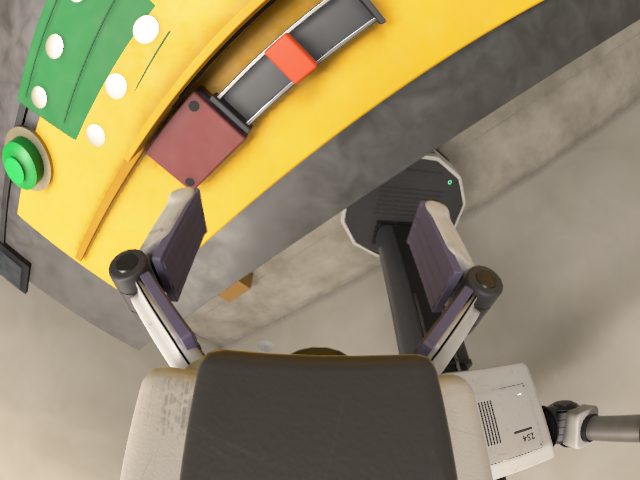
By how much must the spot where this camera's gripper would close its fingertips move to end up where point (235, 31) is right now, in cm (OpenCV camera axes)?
(-9.2, -22.6, 14.8)

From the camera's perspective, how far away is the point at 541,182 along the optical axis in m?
1.325

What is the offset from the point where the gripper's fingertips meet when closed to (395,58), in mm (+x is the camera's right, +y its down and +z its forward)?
(104, -227, 211)

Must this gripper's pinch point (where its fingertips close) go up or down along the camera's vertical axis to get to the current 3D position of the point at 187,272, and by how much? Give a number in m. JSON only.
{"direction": "down", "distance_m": 0.025}

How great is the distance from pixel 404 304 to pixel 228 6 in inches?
37.21

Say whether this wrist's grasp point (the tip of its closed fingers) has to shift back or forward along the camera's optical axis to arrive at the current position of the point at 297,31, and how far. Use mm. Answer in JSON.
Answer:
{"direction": "forward", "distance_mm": 177}

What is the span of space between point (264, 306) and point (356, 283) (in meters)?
0.698

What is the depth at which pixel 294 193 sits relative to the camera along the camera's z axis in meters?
0.504

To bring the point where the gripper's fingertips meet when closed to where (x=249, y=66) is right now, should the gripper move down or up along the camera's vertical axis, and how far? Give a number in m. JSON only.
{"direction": "up", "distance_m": 0.204}

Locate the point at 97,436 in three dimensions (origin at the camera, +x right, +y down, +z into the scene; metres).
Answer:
(-1.411, 1.246, 1.292)

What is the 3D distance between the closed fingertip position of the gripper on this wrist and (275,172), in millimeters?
346

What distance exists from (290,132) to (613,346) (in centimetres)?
127.7

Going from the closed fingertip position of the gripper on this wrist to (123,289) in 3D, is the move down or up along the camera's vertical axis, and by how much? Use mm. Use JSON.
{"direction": "down", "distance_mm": 28}

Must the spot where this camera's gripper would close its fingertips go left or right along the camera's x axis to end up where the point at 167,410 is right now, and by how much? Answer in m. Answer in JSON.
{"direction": "left", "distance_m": 0.023}

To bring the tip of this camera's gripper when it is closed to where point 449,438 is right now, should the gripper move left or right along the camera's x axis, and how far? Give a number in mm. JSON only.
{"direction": "right", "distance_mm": 20}

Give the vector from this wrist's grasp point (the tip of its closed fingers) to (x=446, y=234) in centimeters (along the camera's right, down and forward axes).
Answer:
(5.4, 1.0, -2.4)

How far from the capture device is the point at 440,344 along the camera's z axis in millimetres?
77

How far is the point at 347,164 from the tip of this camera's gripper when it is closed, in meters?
0.353

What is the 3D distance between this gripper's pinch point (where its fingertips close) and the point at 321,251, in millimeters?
1641

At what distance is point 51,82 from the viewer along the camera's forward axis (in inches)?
12.36
